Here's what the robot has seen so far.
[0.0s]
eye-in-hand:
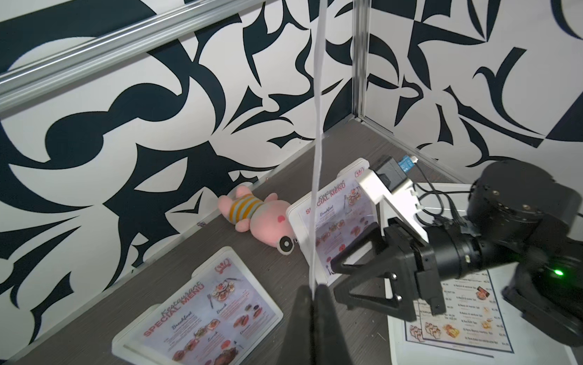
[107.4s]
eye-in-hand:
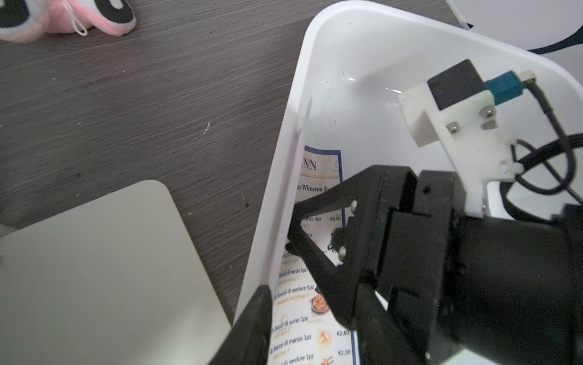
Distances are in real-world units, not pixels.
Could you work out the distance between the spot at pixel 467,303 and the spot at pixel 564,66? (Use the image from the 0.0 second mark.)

41.4cm

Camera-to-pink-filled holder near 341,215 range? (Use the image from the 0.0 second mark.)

42.3cm

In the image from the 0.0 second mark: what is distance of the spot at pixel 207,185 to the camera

63.2cm

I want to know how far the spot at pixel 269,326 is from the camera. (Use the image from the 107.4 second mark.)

9.7cm

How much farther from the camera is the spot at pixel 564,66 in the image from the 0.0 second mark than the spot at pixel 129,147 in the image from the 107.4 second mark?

13.3cm

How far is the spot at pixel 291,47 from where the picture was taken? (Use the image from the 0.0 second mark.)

55.5cm

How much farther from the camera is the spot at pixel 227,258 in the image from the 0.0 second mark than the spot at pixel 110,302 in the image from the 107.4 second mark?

17.4cm

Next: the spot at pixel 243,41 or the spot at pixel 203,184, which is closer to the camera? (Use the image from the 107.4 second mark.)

the spot at pixel 203,184

